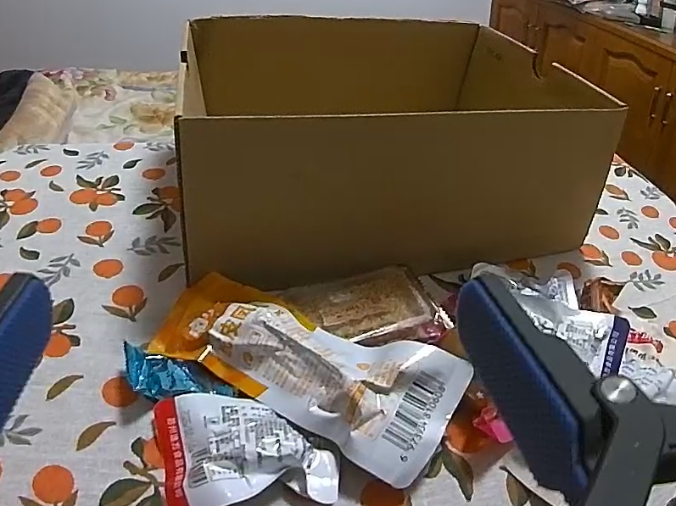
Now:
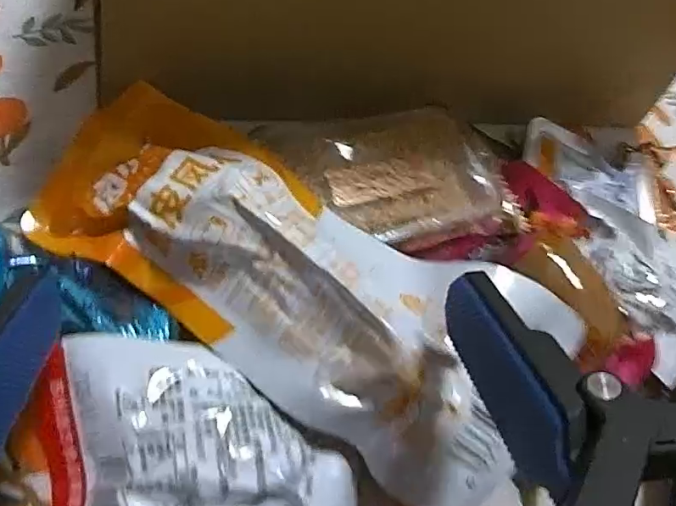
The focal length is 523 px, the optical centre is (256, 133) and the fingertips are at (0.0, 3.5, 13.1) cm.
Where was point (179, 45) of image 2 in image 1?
[232, 250]
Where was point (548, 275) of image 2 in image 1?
[457, 349]
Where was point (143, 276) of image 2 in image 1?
[218, 368]
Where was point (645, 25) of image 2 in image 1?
[560, 178]
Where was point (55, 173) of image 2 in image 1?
[165, 322]
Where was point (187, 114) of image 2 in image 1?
[241, 288]
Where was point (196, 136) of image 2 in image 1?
[246, 297]
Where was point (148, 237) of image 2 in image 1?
[220, 347]
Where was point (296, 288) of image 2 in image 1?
[297, 361]
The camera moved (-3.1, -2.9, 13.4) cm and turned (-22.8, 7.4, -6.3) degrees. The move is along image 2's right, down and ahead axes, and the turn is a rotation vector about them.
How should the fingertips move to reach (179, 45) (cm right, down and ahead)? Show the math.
In image 1: (232, 250)
Lens distortion: too large to triangulate
Estimated depth ≈ 17.7 cm
Right of the camera = (x - centre x) × depth / focal length = (179 - 256) × 17.7 / 523 = -2.6 cm
Down from the camera = (y - centre y) × depth / focal length = (45 - 133) × 17.7 / 523 = -3.0 cm
Offset = (right, down, depth) - fingertips = (-2.6, -3.0, 17.7) - (0.0, 3.5, 13.1) = (-2.6, -6.5, 4.6) cm
Between the fingers? no
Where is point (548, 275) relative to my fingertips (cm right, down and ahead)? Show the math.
In image 1: (457, 349)
Lens distortion: too large to triangulate
Estimated depth ≈ 14.3 cm
Right of the camera ≈ 9.3 cm
Down from the camera ≈ 4.5 cm
Offset = (right, down, depth) - fingertips = (9.3, 4.5, 14.3) - (0.0, 3.5, 13.1) = (9.3, 1.0, 1.2) cm
Between the fingers? no
